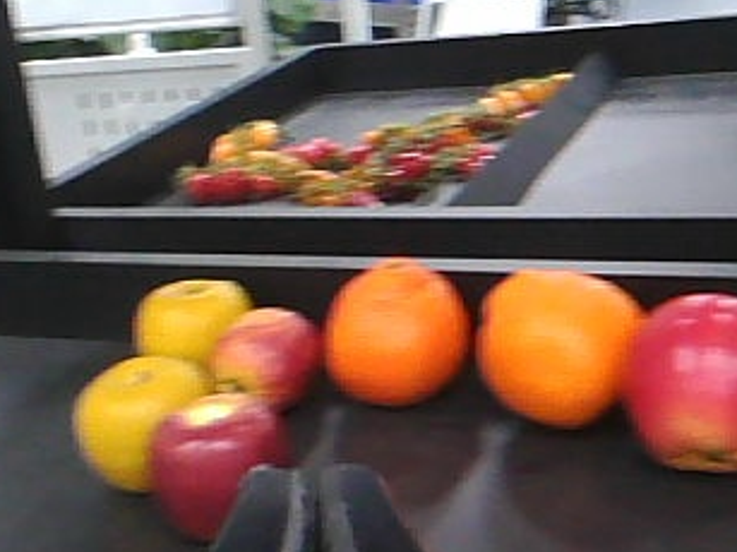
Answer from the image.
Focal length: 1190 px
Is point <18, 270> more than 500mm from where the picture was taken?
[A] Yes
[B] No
[A]
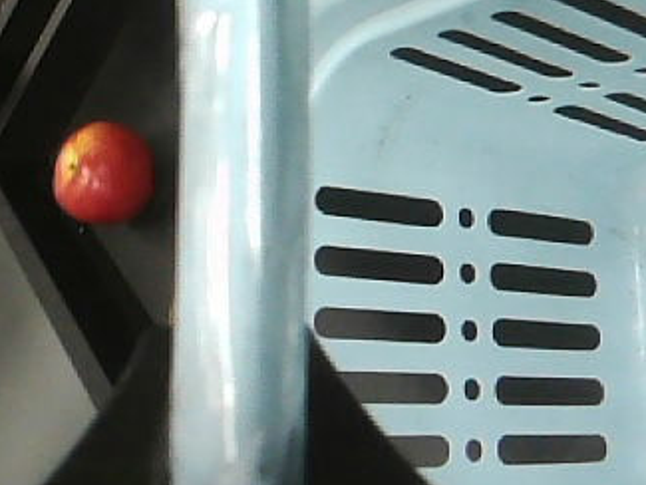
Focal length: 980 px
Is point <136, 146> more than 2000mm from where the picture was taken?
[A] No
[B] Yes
[A]
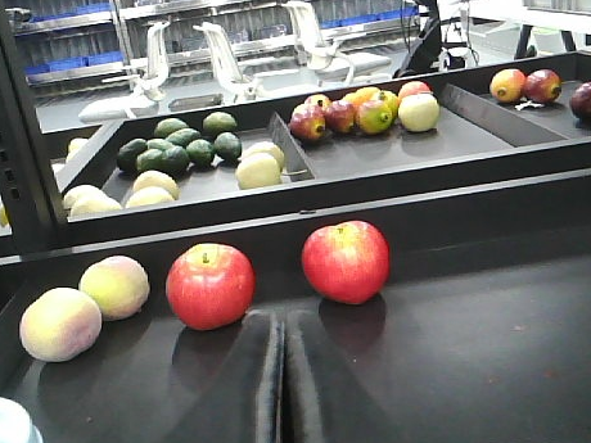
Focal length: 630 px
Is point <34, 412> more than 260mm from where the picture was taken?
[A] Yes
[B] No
[A]
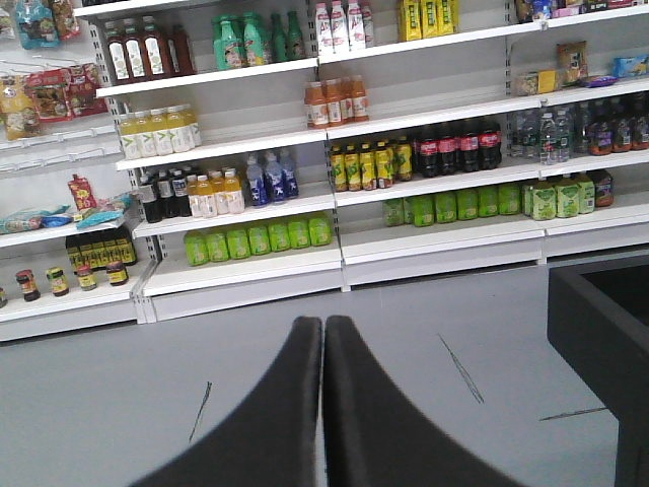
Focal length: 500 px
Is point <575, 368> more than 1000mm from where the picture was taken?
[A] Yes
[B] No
[B]
